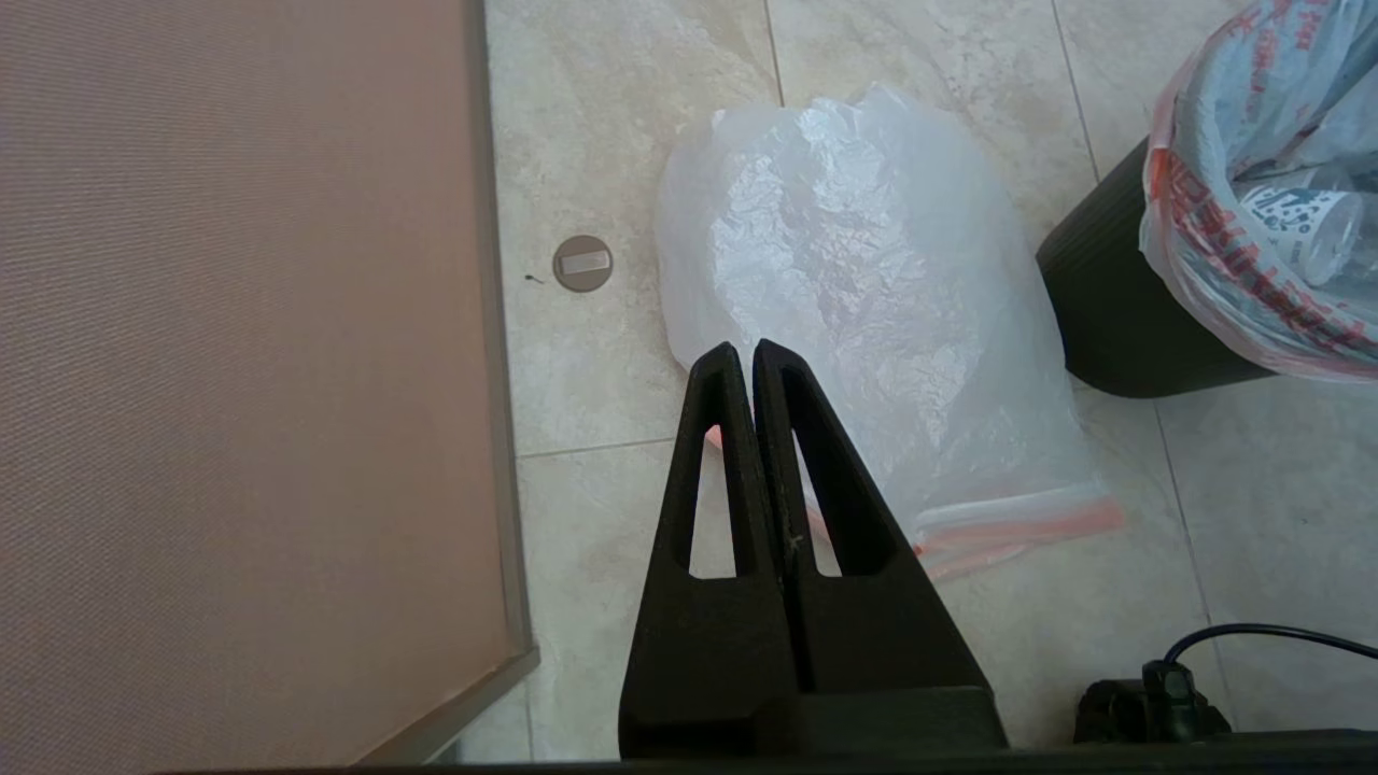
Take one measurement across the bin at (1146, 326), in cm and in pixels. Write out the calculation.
Real size ≈ 17.9 cm
Edge pixels: (1080, 204), (1182, 393)
Apparent size = √((1182 − 1080)² + (393 − 204)²) = 215 px
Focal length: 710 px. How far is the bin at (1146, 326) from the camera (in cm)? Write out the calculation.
Depth = focal length × real size / apparent size = 710 × 17.9 / 215 = 59.1 cm
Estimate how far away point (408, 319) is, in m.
0.46
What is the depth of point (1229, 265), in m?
0.41
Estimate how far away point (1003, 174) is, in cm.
73.1
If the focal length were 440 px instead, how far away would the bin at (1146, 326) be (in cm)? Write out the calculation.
Depth = focal length × real size / apparent size = 440 × 17.9 / 215 = 36.6 cm
